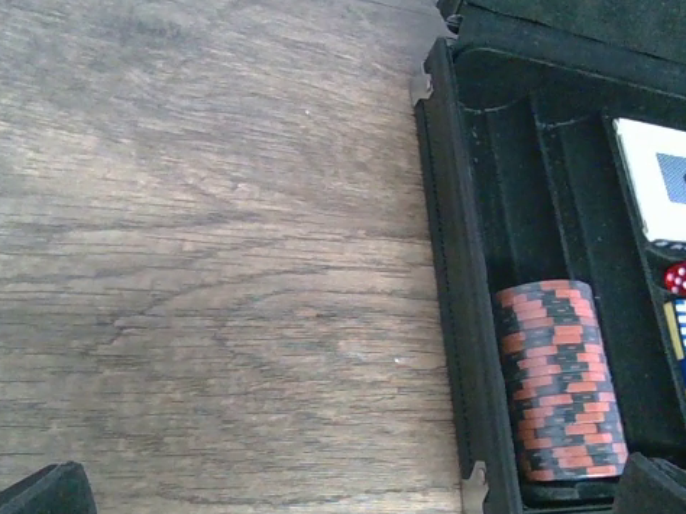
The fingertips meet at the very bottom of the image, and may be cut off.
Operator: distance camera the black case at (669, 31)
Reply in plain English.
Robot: Maybe 11.2 inches.
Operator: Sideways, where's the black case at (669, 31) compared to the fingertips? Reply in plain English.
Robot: I'd say 6.3 inches right.
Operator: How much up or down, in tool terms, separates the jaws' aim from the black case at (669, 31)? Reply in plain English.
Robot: 2.8 inches up in the tool frame.
